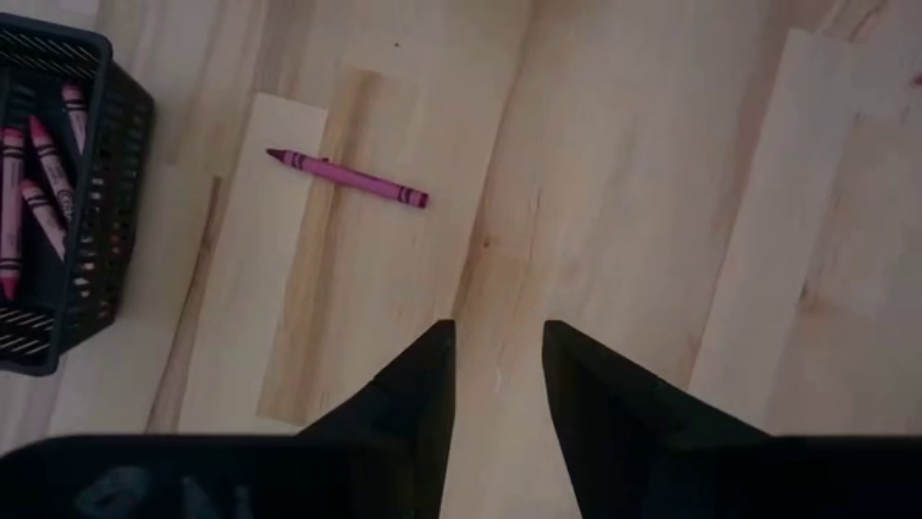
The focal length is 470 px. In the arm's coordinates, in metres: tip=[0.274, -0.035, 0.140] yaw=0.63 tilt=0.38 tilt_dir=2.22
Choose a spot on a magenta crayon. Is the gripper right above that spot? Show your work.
Magenta crayon: at (346, 176)
Going straight down, the gripper lands at: (486, 307)
Error right in the image ≈ -0.076 m
Error up in the image ≈ 0.071 m
Image right, in the arm's axes = (cos(yaw), sin(yaw)) = (cos(0.63), sin(0.63)) = (0.808, 0.589)
Image up, in the arm's axes = (-sin(yaw), cos(yaw)) = (-0.589, 0.808)
Move = error right × image right + error up × image up = -0.076 × (0.808, 0.589) + 0.071 × (-0.589, 0.808) = (-0.103, 0.013) m
Target = tip + move = (0.274, -0.035) + (-0.103, 0.013) = (0.171, -0.022) m
Length of the move = √((-0.103)² + 0.013²) = 0.104 m
Lined up (within 0.02 m)? 0.104 ≥ 0.02, so no
